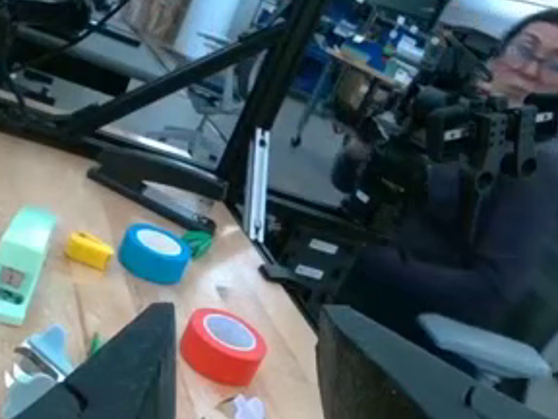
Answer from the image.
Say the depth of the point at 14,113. ~70.1 cm
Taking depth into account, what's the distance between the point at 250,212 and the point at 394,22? ~442.8 cm
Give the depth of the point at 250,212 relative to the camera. ~76.3 cm
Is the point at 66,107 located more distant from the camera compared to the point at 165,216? yes
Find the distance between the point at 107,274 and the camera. ~50.3 cm
